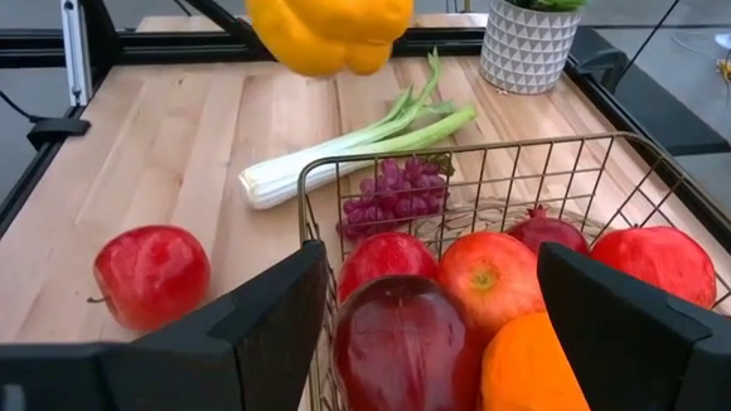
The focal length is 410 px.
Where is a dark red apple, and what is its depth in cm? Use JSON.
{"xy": [406, 344], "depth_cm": 19.3}
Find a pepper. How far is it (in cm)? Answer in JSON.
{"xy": [327, 10], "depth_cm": 16.2}
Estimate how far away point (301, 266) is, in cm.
8.7
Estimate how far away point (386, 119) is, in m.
0.518
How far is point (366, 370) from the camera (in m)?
0.189
